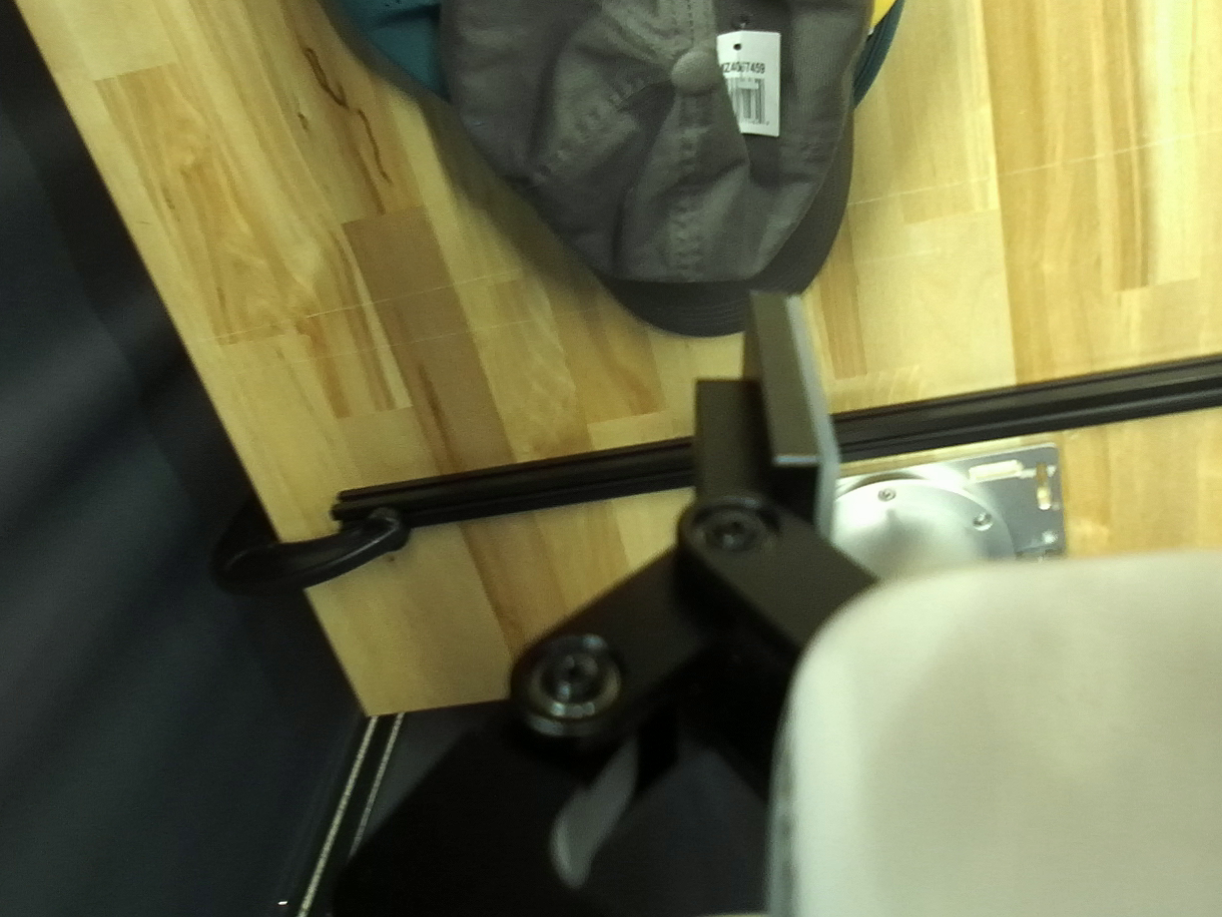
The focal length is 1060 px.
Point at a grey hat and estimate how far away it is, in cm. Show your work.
Position in the image: (636, 91)
Endpoints: (448, 85), (850, 85)
Apparent size = 850 - 448 = 402 px
True size ≈ 14.9 cm
Depth = focal length × true size / apparent size = 1060 × 14.9 / 402 = 39.3 cm
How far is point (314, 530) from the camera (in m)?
0.62
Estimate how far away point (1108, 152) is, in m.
0.49
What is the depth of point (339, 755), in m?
0.90
